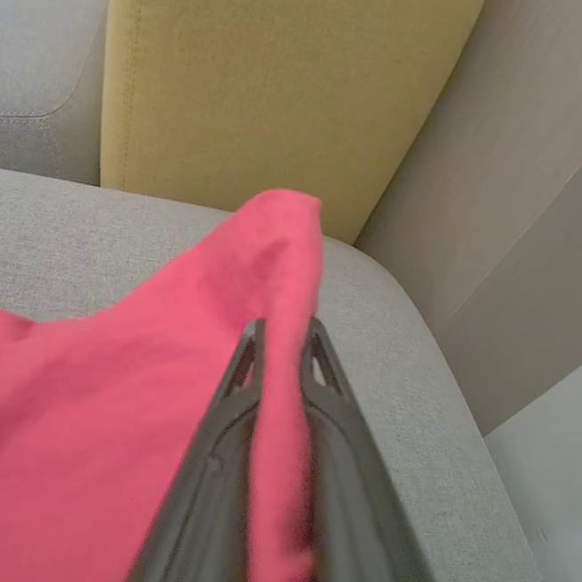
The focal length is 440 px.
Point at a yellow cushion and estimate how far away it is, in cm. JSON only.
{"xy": [287, 38], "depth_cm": 35.3}
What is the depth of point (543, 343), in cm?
46.6
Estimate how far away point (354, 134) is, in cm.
42.9
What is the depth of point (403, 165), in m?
0.494
